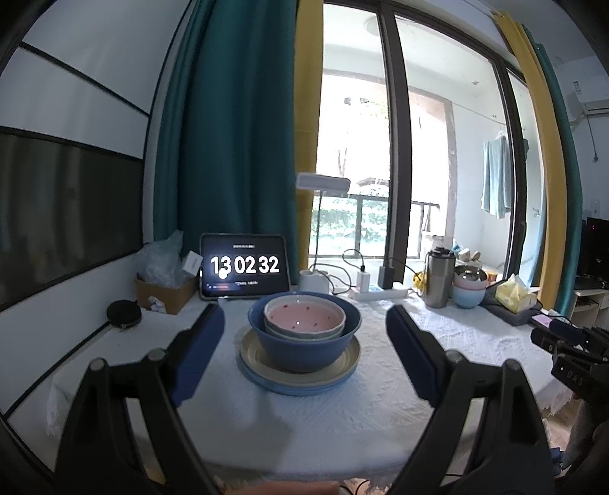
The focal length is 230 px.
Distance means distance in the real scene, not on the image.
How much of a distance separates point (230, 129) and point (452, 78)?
2.955 m

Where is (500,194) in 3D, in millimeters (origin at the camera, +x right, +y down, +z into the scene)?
(1626, -423, 1372)

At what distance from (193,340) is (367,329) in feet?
1.523

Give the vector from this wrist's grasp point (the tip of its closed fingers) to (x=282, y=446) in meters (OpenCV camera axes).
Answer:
(-0.022, 0.189, 0.058)

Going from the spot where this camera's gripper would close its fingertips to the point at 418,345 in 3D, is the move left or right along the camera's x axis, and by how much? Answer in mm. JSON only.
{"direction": "right", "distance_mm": 47}

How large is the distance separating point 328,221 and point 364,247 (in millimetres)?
467

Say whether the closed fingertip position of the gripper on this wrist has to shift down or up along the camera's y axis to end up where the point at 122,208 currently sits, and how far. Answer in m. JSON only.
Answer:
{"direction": "up", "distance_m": 0.123}

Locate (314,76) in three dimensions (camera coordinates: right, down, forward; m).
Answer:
(0.034, -0.509, 0.569)

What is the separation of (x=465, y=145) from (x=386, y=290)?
2473 millimetres

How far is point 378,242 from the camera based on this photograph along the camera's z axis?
91.06 inches

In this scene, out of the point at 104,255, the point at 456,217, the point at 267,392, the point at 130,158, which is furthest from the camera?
the point at 456,217

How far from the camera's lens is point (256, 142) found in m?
0.613

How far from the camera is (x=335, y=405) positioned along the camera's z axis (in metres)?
0.260

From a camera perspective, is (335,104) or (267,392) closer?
(267,392)

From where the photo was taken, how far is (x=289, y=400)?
0.268m

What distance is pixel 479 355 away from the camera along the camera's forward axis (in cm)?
32.7

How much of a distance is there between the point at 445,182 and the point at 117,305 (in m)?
2.749

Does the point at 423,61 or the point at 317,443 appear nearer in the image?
the point at 317,443

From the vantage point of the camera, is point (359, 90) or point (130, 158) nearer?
point (130, 158)

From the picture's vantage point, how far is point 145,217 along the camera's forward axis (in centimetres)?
53.2

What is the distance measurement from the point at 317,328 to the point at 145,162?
1.944 feet

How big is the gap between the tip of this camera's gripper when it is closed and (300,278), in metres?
0.523

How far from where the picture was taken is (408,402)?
25.2 centimetres

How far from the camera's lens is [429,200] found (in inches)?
86.41

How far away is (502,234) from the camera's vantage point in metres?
1.905

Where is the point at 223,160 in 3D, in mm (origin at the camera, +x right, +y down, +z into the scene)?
(-223, -241, 603)

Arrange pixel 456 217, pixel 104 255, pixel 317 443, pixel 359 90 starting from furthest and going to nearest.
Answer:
pixel 456 217
pixel 359 90
pixel 104 255
pixel 317 443
